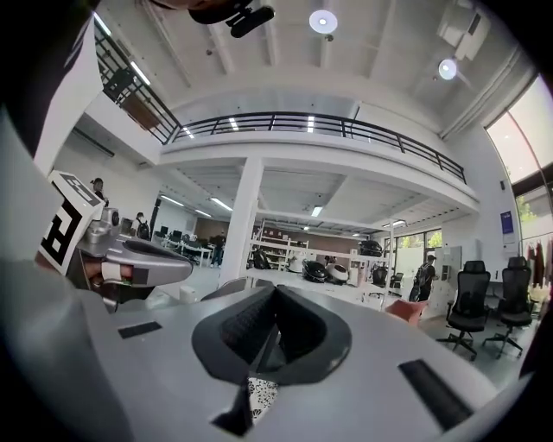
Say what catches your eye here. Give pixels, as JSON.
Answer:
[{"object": "patterned seat", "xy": [257, 393]}]

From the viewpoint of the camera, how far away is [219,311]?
6.1 cm

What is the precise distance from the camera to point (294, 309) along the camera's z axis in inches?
3.13

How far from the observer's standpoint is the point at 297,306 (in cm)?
7.7

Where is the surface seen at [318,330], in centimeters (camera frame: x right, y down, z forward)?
(2.2, 5.9, 5.7)

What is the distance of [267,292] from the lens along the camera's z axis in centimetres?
9.5

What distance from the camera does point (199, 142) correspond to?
5.423 feet

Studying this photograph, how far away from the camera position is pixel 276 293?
0.098 metres

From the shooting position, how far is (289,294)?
8.8 cm

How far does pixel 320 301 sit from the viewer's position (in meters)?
0.076
